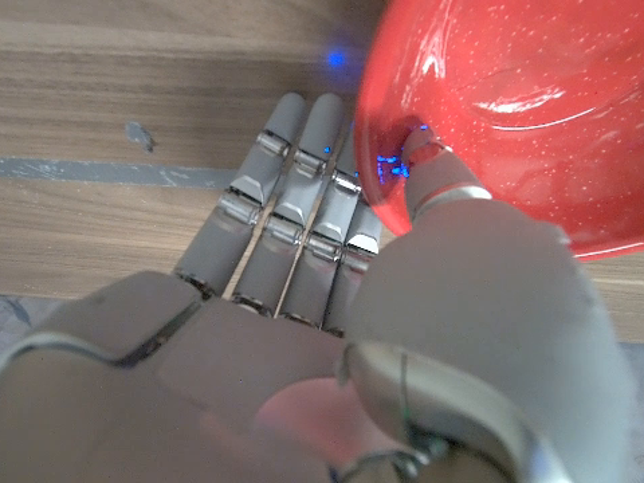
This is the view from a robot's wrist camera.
<question>how much farther is the red bowl at (549, 114) compared to point (215, 222)
Answer in a sentence.</question>
<answer>The red bowl at (549, 114) is farther from the camera than point (215, 222) by 1.4 inches.</answer>
<question>How much distance separates the camera from point (592, 240)? Answer in a sentence.</question>
<answer>Point (592, 240) lies at roughly 5.4 inches from the camera.</answer>
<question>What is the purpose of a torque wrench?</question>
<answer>A torque wrench is used to tighten a fastener to a specified torque.</answer>
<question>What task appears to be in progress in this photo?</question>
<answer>The robotic hand appears to be grasping or handling a piece of dishware by its rim.</answer>
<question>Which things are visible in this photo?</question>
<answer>A grey robotic hand, a shiny red speckled dish, and a wood-grain surface with a grey strip across it are visible.</answer>
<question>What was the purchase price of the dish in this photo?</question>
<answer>The photo cannot show that.</answer>
